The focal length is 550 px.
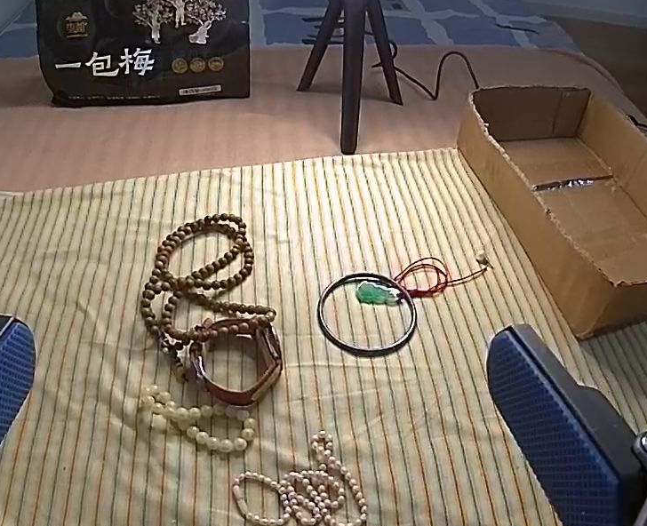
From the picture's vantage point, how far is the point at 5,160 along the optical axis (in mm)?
478

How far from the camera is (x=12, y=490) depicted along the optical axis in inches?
10.61

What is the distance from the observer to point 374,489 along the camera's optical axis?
11.87 inches

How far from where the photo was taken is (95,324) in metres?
0.361

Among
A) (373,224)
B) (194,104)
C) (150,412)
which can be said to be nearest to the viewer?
(150,412)

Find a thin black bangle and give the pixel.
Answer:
(366, 309)

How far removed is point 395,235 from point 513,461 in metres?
0.211

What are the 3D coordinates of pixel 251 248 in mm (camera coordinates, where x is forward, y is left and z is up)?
(427, 56, 11)

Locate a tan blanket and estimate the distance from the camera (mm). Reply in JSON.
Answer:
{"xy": [111, 133], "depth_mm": 526}

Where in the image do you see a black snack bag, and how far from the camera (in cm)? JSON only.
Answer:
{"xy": [142, 37], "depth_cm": 52.5}

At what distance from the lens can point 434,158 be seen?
531mm

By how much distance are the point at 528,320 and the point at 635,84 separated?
4.894ft

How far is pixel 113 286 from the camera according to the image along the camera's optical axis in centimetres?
38.9

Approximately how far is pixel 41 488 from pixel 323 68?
1.860 feet

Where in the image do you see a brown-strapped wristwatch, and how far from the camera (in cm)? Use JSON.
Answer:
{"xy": [241, 364], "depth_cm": 35.4}

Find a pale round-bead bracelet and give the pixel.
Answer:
(200,422)

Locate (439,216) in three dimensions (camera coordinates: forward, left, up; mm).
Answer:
(468, -101, 38)

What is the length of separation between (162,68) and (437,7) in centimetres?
56.9

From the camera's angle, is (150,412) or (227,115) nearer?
(150,412)

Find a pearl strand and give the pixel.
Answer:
(310, 492)

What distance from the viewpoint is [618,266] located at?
42.3 centimetres

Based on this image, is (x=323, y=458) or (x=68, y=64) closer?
(x=323, y=458)

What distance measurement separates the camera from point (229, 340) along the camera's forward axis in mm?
366
